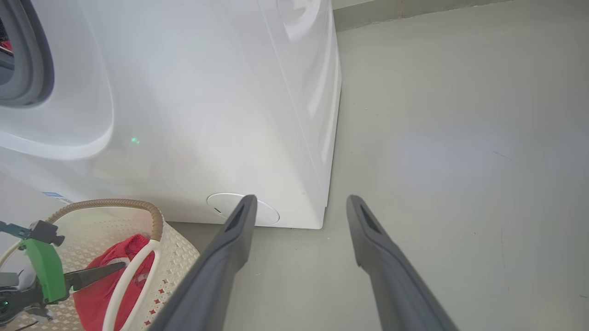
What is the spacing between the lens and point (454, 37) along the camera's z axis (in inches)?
22.90

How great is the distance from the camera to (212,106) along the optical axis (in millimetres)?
172

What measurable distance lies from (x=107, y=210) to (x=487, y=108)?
71.3cm

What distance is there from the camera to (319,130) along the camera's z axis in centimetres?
33.2

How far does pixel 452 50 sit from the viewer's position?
21.69 inches

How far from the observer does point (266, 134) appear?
0.187m

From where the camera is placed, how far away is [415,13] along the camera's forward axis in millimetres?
682

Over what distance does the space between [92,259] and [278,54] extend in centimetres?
53.3

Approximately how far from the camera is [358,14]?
709 millimetres

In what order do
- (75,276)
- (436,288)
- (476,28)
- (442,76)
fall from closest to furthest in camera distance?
(436,288)
(75,276)
(442,76)
(476,28)

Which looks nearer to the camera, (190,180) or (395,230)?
(190,180)

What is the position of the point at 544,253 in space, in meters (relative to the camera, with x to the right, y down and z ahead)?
(0.298, 0.108, 0.250)

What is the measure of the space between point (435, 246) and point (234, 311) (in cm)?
29.5

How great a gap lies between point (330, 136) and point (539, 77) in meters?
0.444

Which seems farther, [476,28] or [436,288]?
[476,28]

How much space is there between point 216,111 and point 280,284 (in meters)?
0.268

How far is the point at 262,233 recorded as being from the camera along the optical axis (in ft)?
1.281

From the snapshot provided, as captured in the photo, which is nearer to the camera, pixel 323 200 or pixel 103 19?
pixel 103 19

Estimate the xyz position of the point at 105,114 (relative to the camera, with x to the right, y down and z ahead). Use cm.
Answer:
(-19.1, -4.9, 22.2)

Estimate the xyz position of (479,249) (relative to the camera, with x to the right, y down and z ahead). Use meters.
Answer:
(0.235, 0.109, 0.276)

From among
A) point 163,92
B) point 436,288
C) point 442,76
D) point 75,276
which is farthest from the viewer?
point 442,76

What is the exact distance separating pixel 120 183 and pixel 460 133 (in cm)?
57.5

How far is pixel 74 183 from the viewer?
0.364m
